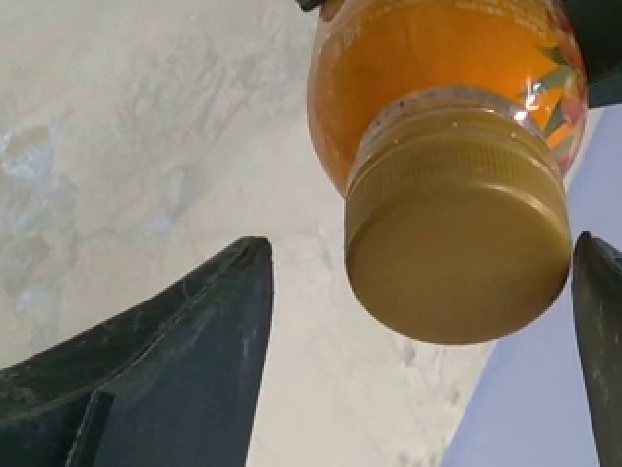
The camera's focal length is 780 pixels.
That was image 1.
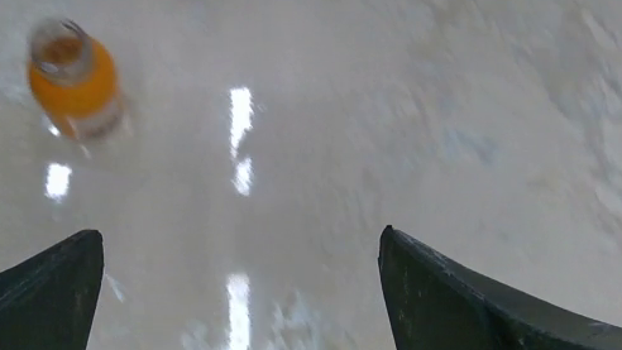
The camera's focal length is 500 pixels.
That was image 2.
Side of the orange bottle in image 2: left.
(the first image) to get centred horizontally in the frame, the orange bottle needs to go left.
